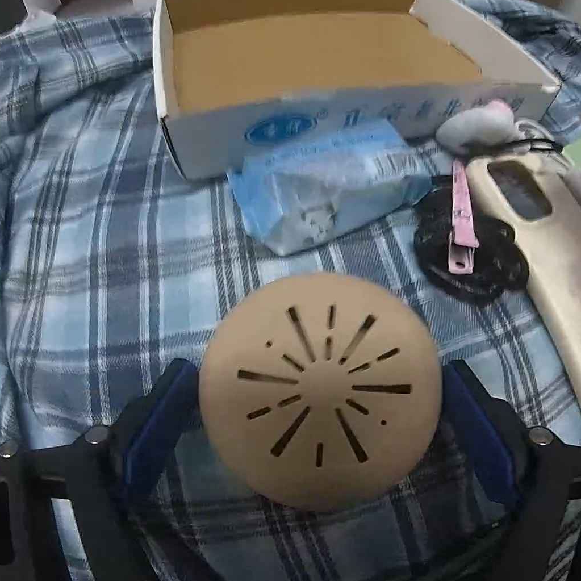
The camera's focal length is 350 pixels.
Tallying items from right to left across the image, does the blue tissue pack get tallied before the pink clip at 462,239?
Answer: no
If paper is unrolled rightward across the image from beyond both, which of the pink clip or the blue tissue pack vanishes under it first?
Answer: the blue tissue pack
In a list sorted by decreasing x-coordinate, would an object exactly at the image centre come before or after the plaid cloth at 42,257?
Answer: before
